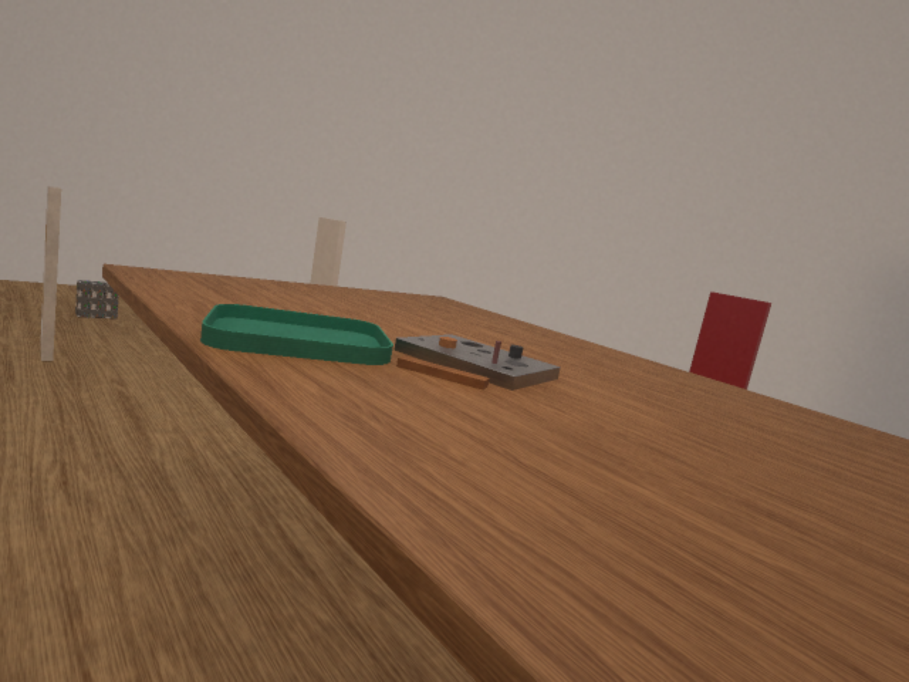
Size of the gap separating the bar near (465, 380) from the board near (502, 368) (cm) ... 2 cm
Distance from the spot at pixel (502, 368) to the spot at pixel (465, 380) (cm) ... 7 cm
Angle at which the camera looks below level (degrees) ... 10°
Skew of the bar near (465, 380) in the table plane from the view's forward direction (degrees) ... 72°
